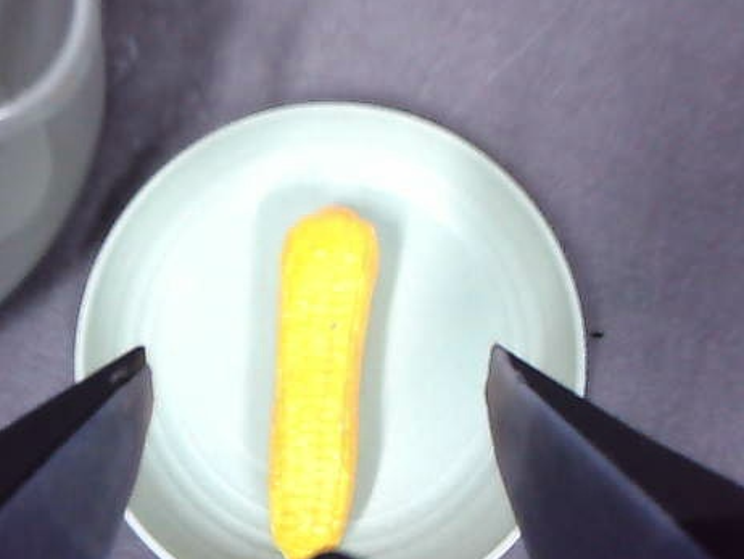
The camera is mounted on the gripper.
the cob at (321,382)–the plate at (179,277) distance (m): 0.085
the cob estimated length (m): 0.130
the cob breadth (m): 0.033
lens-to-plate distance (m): 0.317
